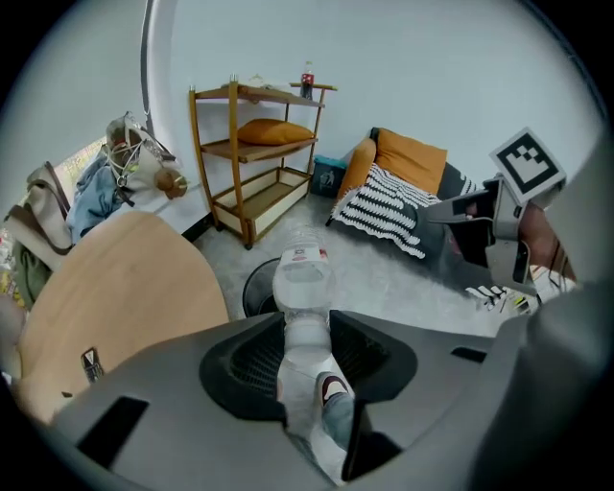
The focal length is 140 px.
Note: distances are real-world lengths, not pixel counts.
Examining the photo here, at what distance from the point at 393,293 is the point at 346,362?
2.693 ft

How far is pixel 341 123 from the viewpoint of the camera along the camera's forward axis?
93.8 centimetres

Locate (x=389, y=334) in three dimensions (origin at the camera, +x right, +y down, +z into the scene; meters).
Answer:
(0.040, 0.043, 0.057)

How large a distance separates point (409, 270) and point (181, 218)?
1355 mm

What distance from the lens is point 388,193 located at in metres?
0.652

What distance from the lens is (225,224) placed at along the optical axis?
73.8 cm

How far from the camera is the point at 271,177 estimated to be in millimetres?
1078

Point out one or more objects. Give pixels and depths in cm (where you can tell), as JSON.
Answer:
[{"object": "bin", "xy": [250, 289], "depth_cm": 37.6}, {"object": "bottle", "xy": [305, 279]}]

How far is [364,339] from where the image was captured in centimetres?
6.1

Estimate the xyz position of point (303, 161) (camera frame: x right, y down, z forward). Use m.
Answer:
(-0.018, -0.740, 1.196)

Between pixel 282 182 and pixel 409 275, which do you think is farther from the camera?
pixel 282 182

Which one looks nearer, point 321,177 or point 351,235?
point 351,235

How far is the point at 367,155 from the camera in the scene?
1.803 feet

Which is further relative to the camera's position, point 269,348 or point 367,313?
point 367,313

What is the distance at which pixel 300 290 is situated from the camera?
0.103 m

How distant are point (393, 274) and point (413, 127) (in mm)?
1108

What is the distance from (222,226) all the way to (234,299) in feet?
1.444

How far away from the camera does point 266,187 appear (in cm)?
107.2
